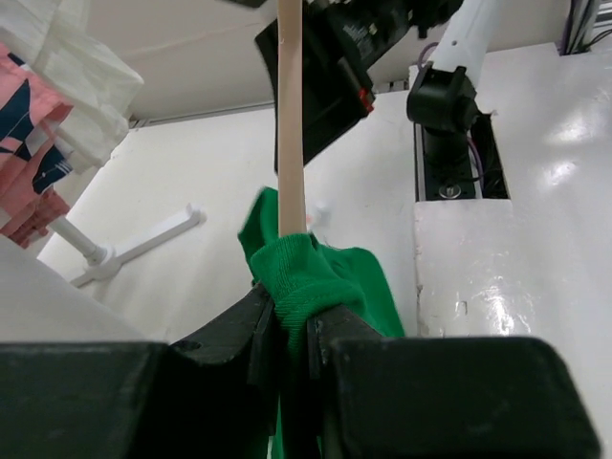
Q1. Is the spot at pixel [122, 107] further back in the scene than the bunched collar at [316, 273]?
A1. Yes.

Q2. In terms of distance from the camera, by what margin does the spot at pixel [89, 253] exceed the spot at pixel [225, 339]?
A2. Depth difference is 525 mm.

Q3. How far is the spot at pixel [163, 123] from where the picture was taken?
A3. Close to 937 mm.

Q4. Between the spot at pixel [60, 186] and the spot at pixel [530, 119], which is nearer the lens?
A4. I'd say the spot at pixel [530, 119].

